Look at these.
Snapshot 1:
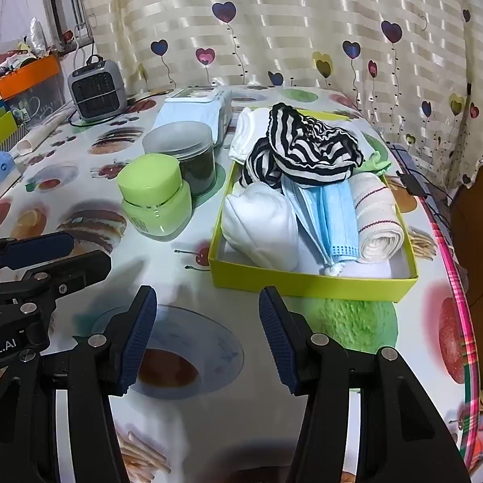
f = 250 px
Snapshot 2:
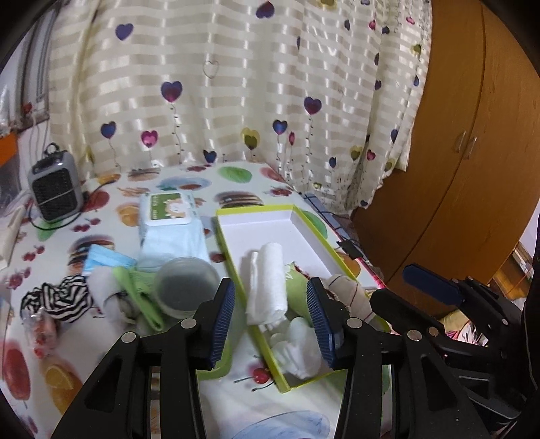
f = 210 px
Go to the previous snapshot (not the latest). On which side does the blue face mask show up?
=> right
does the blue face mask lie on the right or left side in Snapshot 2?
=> left
